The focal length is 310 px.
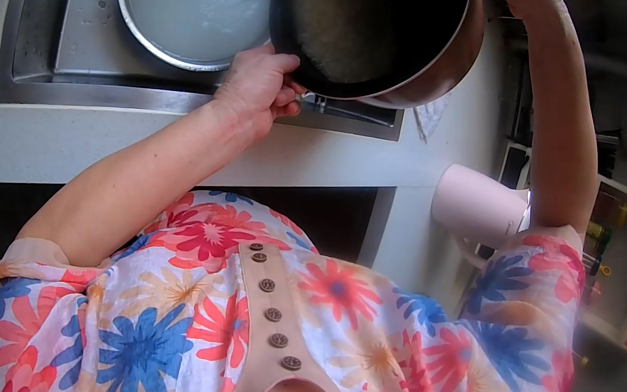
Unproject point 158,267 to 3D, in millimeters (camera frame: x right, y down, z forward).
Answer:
(-107, 52, 196)

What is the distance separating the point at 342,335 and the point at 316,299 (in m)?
0.035

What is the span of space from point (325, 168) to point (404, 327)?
0.293m

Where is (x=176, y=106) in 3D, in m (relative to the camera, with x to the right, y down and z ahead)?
(-0.144, -0.096, 0.298)

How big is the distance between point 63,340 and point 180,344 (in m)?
0.071

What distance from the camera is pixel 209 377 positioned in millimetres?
141

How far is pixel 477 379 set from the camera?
0.484ft

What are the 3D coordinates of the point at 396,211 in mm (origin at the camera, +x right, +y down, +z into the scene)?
(166, 32, 605)

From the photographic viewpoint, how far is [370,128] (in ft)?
1.577

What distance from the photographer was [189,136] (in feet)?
0.723

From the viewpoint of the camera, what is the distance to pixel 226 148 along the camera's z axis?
24.5 centimetres

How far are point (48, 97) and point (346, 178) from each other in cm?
42.9

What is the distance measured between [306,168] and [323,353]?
0.290 meters

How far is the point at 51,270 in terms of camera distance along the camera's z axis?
145 mm

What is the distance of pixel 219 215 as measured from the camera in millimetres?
329

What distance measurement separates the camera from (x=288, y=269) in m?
0.236

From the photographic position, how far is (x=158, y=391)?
0.375 ft

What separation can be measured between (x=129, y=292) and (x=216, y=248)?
0.349 ft
